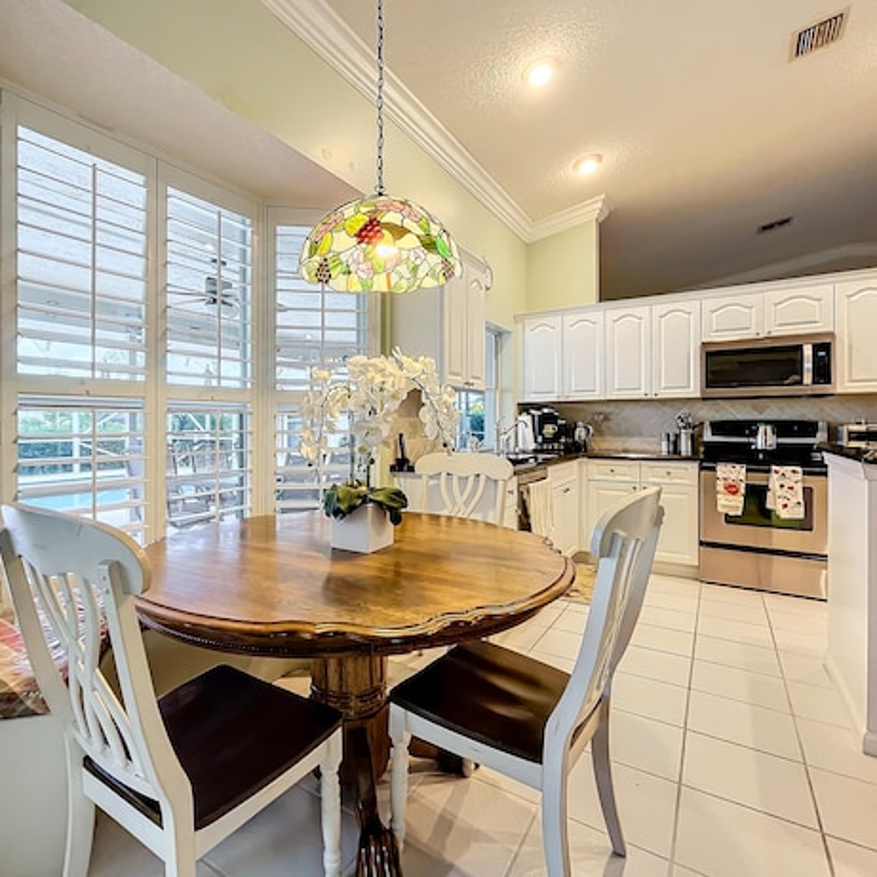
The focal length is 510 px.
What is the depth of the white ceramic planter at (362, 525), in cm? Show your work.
Endpoints: (330, 528), (394, 528)
True size: about 19.7 cm
Size in pixels = 394 - 330 = 64 px
Depth = focal length * true size / size in pixels = 510 * 19.7 / 64 = 157.0 cm
